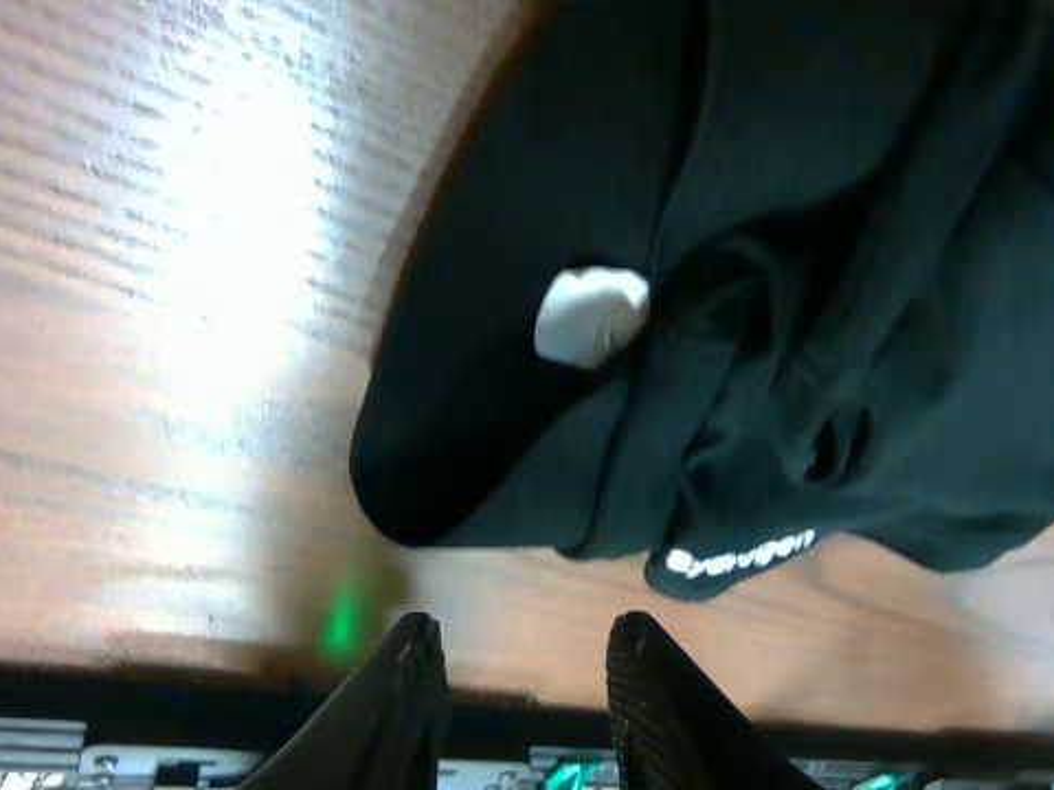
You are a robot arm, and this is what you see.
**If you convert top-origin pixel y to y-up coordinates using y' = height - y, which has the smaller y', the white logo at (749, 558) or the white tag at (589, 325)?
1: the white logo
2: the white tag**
1

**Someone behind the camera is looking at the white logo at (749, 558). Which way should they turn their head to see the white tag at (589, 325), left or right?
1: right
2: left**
2

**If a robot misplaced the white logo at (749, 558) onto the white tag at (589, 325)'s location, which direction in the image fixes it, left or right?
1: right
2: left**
1

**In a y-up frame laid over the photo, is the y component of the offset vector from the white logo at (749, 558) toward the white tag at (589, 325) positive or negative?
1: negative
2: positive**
2

